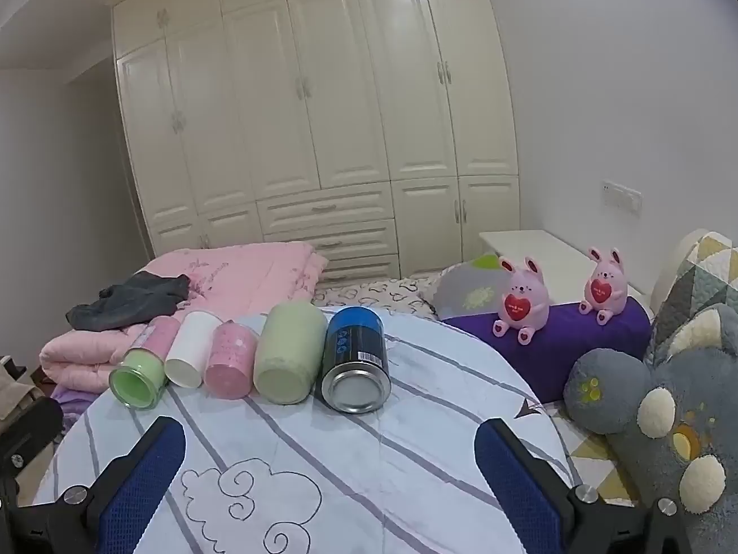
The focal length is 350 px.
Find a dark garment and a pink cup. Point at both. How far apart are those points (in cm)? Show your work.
Dark garment: pixel (147, 296), depth ≈ 103.9 cm
Pink cup: pixel (228, 370), depth ≈ 36.0 cm
Offset in the image plane ≈ 50.6 cm
Depth offset = 103.9 − 36.0 = 67.9 cm
Distance = √(offset in the image plane² + depth offset²) = √(50.6² + 67.9²) = 84.7 cm
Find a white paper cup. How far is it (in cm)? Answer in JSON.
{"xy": [185, 365], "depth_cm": 38.7}
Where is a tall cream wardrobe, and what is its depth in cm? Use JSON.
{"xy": [320, 90], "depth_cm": 160.7}
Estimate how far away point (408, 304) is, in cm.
143.3
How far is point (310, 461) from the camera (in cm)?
28.5
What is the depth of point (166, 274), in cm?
139.3
